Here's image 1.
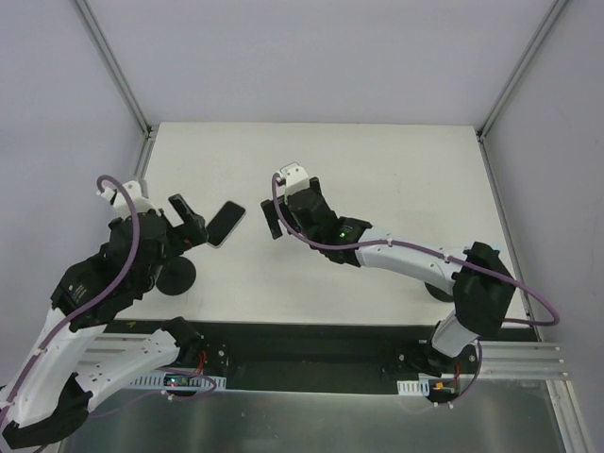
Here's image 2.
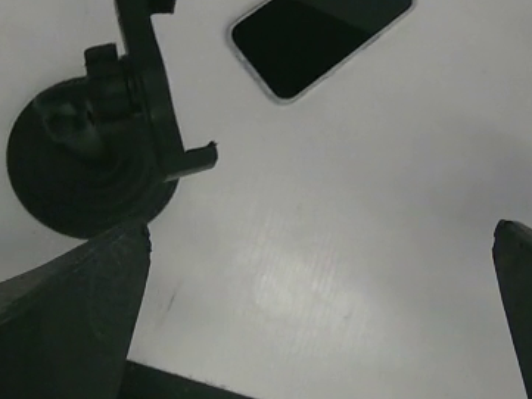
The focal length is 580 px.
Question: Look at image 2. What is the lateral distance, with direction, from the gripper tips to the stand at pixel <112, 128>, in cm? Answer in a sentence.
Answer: For the fingers to line up with the stand at pixel <112, 128>, the hand should shift 8.2 cm left.

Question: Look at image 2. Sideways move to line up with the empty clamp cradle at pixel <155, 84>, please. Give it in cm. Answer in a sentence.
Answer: The left-right offset of the empty clamp cradle at pixel <155, 84> with respect to the end effector is 6.1 cm left.

